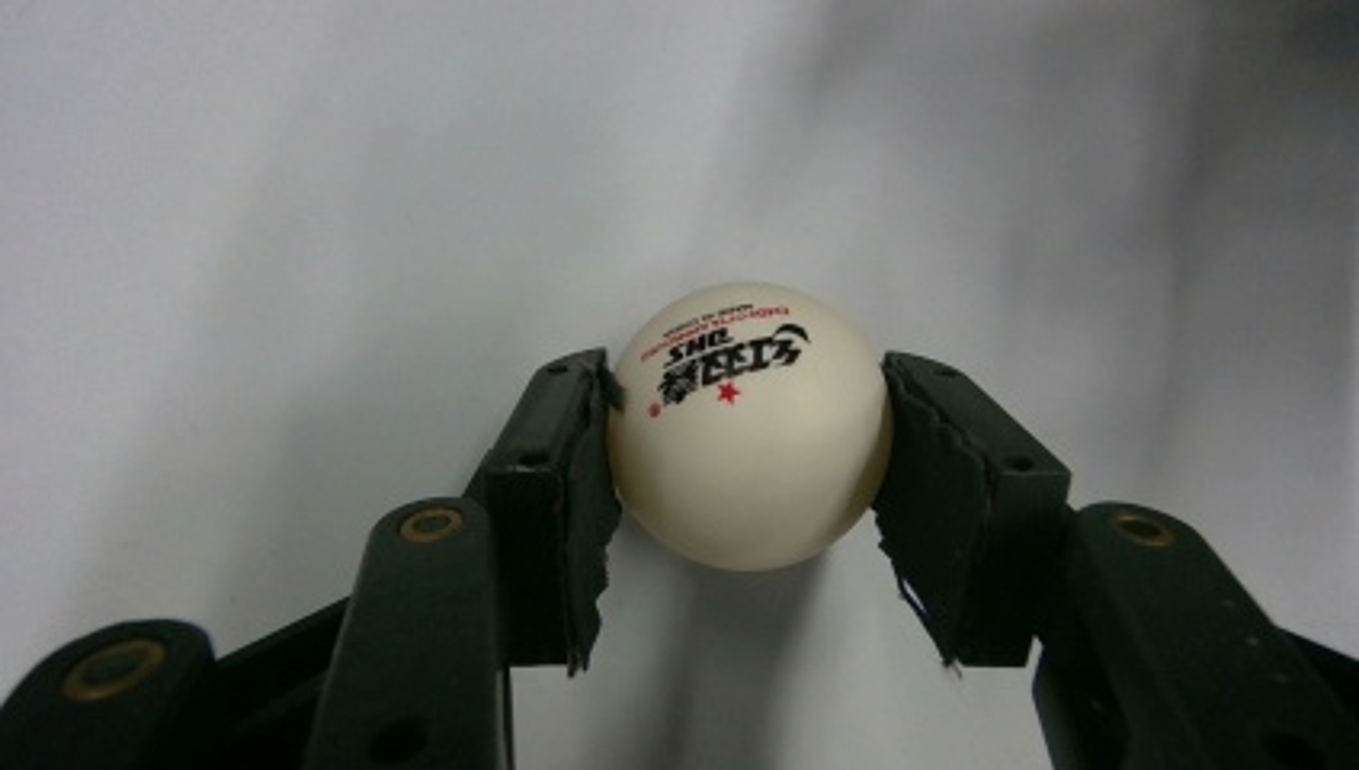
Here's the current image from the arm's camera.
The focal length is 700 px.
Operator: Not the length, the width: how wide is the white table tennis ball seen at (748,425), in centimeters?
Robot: 3.1
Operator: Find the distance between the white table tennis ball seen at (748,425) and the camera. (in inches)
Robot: 2.8
